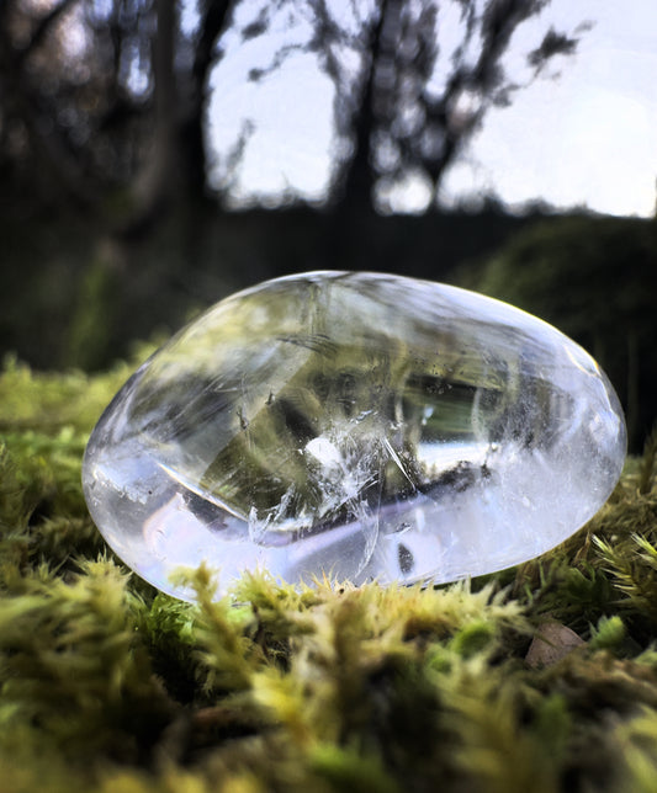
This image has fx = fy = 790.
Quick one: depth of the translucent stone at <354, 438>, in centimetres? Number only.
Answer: 7.1
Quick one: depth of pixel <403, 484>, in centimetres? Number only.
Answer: 7.1
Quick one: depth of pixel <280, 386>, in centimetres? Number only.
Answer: 7.3
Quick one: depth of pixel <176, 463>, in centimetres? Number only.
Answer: 7.1
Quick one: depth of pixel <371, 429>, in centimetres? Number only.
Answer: 7.1
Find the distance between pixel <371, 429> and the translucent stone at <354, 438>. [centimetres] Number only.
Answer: 0.2
